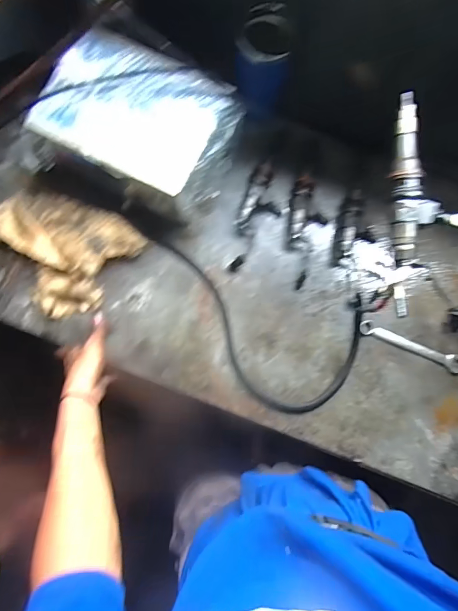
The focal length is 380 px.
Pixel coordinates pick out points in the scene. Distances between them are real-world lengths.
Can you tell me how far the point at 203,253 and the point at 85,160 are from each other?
22.3 centimetres

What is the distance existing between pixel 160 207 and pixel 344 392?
1.351 feet

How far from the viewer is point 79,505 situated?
41.1cm

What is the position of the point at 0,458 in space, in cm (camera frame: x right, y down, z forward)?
(-85.4, 57.1, 141.8)

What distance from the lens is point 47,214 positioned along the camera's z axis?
0.614 metres

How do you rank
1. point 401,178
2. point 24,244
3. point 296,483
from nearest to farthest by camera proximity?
point 401,178, point 296,483, point 24,244

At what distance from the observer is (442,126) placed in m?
0.599

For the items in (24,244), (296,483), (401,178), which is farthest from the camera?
(24,244)

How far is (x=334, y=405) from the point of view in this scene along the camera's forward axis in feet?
1.979

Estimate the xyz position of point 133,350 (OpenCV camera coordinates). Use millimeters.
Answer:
(-151, 71, 601)

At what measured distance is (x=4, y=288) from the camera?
612mm

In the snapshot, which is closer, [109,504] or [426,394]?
[109,504]

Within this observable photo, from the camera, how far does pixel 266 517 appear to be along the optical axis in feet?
1.305

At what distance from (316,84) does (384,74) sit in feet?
0.327

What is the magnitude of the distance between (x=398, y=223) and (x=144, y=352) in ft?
1.330

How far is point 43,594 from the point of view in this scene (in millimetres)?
321

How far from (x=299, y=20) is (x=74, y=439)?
2.086ft

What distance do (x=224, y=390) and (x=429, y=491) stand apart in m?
0.354

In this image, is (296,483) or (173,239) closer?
(296,483)

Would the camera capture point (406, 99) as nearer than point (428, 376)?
Yes

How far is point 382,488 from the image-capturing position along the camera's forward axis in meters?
0.813

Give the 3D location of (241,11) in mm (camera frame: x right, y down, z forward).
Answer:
(19, -435, 561)

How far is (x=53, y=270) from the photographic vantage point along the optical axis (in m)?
0.591
